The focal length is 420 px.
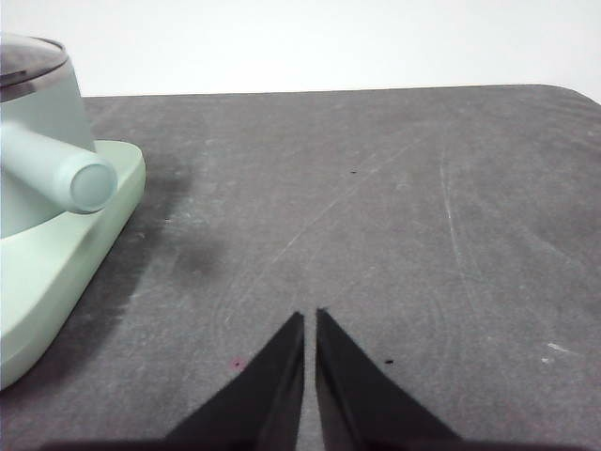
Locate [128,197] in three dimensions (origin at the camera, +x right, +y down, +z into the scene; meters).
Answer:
(-0.141, -0.021, 0.333)

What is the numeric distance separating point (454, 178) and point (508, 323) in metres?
0.20

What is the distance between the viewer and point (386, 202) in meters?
0.40

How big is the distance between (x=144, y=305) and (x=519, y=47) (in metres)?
0.65

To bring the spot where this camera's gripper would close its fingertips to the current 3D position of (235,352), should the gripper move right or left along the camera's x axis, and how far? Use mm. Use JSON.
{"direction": "left", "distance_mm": 45}

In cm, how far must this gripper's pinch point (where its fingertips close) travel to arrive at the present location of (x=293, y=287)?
18.2

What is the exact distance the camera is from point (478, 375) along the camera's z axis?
9.53 inches

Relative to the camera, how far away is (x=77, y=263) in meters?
0.26

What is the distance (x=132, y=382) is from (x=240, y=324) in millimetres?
70

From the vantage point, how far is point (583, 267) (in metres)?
0.32

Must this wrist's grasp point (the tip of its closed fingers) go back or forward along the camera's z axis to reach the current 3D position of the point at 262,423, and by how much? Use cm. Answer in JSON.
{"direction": "back", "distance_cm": 5.3}

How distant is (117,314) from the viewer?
285 mm

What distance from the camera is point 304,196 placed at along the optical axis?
0.41 meters

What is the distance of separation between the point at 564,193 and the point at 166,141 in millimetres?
445

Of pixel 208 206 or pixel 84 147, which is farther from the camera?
pixel 208 206

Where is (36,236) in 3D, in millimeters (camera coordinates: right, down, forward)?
(-169, 8, 265)

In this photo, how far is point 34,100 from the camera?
25.3 centimetres

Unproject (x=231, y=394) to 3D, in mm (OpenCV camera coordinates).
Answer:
(-14, 32, 79)

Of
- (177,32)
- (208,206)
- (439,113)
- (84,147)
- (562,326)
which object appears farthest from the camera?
(177,32)

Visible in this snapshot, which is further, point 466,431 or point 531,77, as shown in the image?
point 531,77

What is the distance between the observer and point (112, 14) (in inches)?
24.55

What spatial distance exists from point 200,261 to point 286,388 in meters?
0.26

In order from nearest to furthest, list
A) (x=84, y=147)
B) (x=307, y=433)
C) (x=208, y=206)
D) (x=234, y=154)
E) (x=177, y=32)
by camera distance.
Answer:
(x=307, y=433), (x=84, y=147), (x=208, y=206), (x=234, y=154), (x=177, y=32)

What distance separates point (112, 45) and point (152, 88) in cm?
8.1

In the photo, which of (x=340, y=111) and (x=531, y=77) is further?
(x=531, y=77)

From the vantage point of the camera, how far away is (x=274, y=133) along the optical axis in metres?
0.54

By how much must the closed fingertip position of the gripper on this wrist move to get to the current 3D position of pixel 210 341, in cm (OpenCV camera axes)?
(-6.2, 4.4, 14.2)
